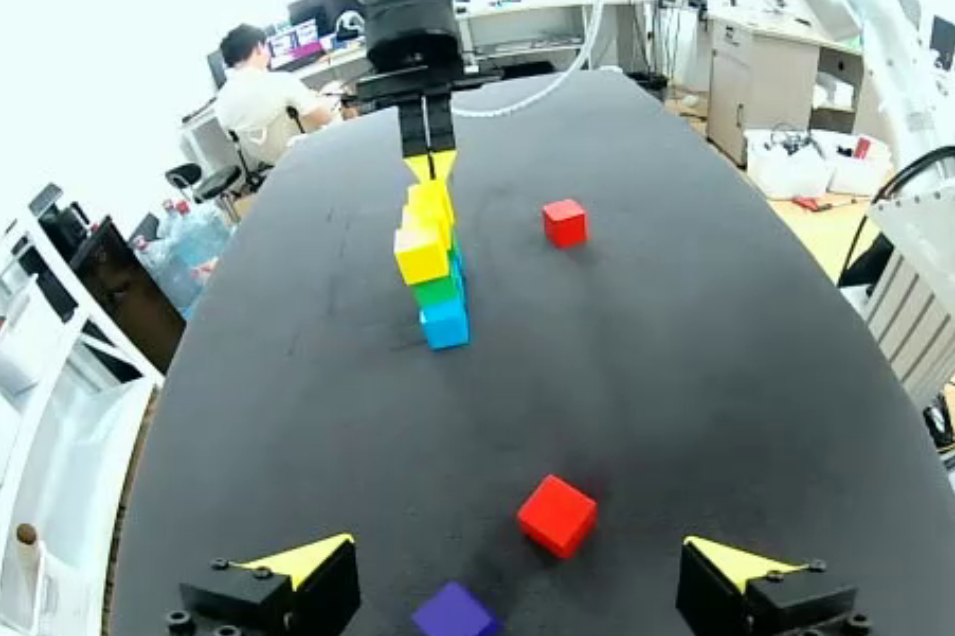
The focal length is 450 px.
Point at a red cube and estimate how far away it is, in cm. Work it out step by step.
Location: (560, 514)
Edges: (539, 543), (575, 489)
Apparent span = √((575 − 539)² + (543 − 489)²) = 65 px
Actual span ≈ 3.5 cm
Distance from the camera = focal length × actual span ÷ apparent span = 450 × 3.5 ÷ 65 = 24.2 cm
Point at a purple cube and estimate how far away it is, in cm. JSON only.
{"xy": [456, 624], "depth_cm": 19.5}
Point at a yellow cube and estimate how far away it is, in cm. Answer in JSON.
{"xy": [418, 249], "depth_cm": 28.1}
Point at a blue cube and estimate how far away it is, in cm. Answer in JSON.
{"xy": [441, 319], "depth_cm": 31.9}
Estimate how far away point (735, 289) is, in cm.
33.6
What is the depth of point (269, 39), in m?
1.788
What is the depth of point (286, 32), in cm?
179.7
